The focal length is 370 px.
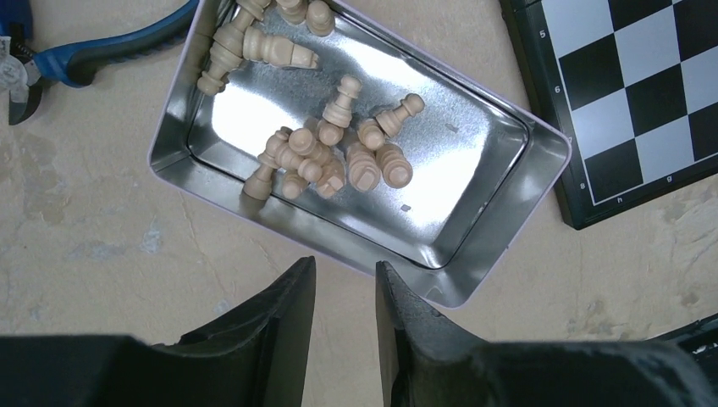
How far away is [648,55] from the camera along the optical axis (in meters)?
0.203

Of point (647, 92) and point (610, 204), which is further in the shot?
point (610, 204)

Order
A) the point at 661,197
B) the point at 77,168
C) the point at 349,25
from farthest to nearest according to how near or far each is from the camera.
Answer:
the point at 661,197 > the point at 77,168 > the point at 349,25

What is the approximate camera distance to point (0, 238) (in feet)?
0.793

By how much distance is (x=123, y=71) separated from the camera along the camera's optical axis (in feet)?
0.689

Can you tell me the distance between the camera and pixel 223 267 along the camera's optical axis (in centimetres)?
25.6

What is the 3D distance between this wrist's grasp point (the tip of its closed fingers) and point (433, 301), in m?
0.087

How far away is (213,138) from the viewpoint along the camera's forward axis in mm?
223

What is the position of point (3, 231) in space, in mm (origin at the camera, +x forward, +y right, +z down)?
(240, -238, 17)

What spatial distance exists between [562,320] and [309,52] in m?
0.267

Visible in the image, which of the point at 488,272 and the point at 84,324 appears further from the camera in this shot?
the point at 84,324

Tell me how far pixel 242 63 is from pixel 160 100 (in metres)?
0.056

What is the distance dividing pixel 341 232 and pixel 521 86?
0.472 ft

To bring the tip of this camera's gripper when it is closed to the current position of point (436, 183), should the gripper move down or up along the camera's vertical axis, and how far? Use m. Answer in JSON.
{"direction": "up", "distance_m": 0.038}

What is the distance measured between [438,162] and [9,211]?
28.0cm

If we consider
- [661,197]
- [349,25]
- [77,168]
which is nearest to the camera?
[349,25]

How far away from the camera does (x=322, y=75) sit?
213 mm

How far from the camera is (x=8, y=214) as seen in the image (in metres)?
0.236

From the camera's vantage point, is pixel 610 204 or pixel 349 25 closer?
pixel 349 25

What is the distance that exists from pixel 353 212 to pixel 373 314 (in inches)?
3.33

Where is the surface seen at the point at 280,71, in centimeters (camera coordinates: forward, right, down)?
(21.1, -4.8, -7.7)

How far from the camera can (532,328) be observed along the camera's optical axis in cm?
28.5

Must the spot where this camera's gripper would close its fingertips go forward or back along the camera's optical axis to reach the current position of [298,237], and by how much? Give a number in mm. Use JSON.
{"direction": "forward", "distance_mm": 54}

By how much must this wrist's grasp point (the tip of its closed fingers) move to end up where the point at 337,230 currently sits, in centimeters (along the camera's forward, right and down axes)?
(9.0, -1.0, -0.8)

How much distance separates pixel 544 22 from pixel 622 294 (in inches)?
8.34

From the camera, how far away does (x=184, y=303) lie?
26.5 cm

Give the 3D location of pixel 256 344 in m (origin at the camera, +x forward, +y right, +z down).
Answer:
(0.066, -0.019, 0.025)
